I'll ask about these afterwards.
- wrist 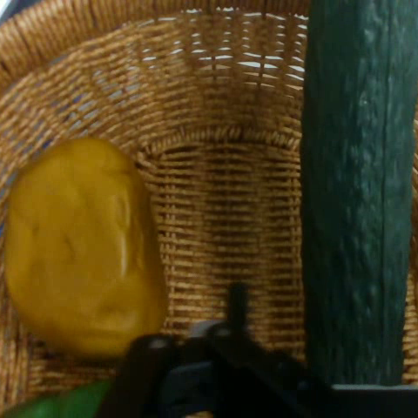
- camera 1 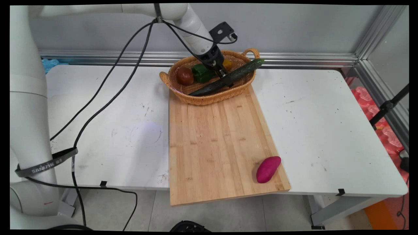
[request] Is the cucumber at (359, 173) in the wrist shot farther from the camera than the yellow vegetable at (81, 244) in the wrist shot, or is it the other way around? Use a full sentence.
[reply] Given the cucumber at (359, 173) in the wrist shot and the yellow vegetable at (81, 244) in the wrist shot, the farther one from the lens is the yellow vegetable.
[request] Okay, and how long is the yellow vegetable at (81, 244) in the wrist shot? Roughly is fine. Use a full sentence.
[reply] The object referred to as the yellow vegetable at (81, 244) in the wrist shot is roughly 3 in long.
